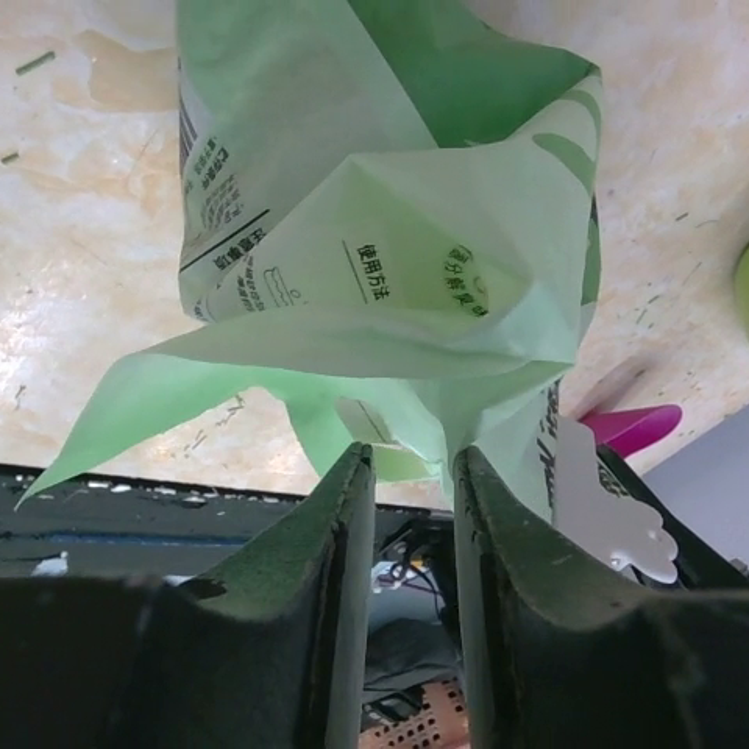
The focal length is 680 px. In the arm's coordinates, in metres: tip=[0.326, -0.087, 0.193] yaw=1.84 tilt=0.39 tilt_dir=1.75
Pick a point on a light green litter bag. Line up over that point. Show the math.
Light green litter bag: at (390, 272)
Where the gripper would land: (402, 438)
Offset right in the picture ~ 0.008 m
Offset up in the picture ~ 0.025 m
Picture right, in the arm's axes = (cos(yaw), sin(yaw)) = (cos(1.84), sin(1.84)) = (-0.266, 0.964)
Picture up, in the arm's axes = (-sin(yaw), cos(yaw)) = (-0.964, -0.266)
Move = offset right * picture right + offset up * picture up = 0.008 * (-0.266, 0.964) + 0.025 * (-0.964, -0.266) = (-0.026, 0.001) m
Goal = tip + move = (0.326, -0.087) + (-0.026, 0.001) = (0.300, -0.086) m
Length of the move = sqrt((-0.026)**2 + 0.001**2) = 0.026 m
Lined up before moving (within 0.02 m)? 0.026 >= 0.02, so no
